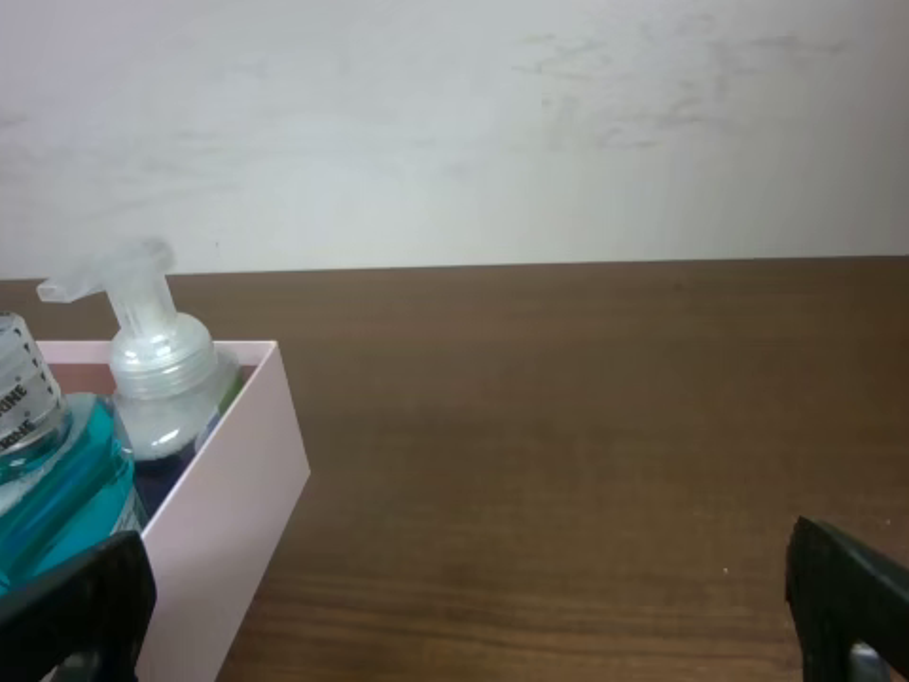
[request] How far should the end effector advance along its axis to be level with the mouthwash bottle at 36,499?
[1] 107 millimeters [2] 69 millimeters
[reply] [2]
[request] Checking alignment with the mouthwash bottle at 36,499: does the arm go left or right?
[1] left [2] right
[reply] [1]
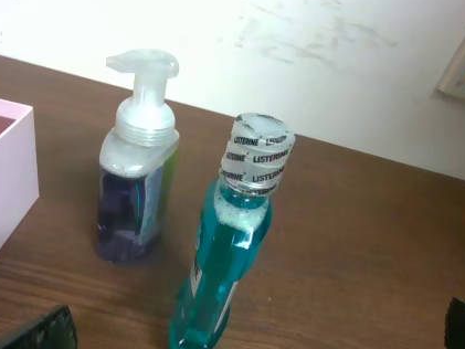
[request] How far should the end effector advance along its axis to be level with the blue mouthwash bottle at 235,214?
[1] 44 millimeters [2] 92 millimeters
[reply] [2]
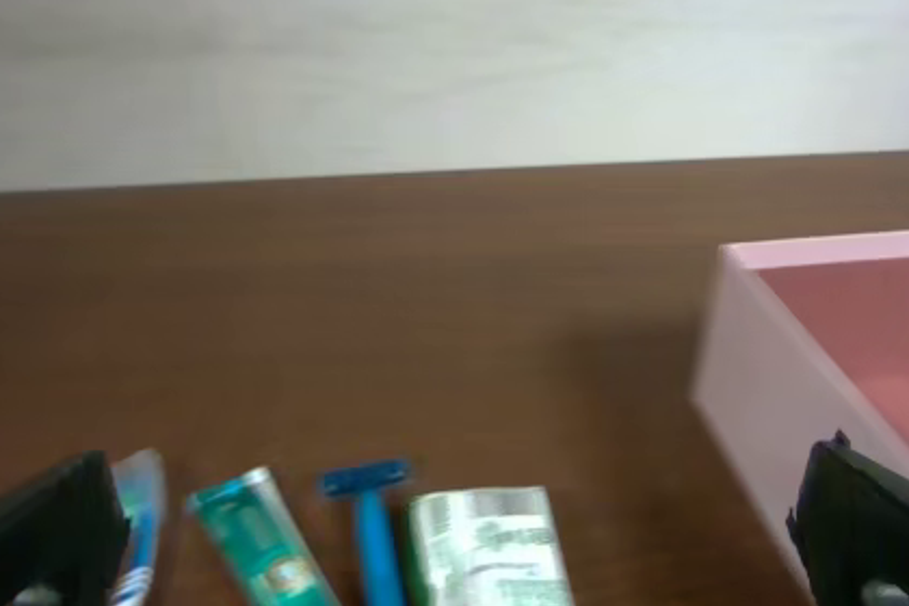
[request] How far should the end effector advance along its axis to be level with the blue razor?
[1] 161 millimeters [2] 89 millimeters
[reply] [1]
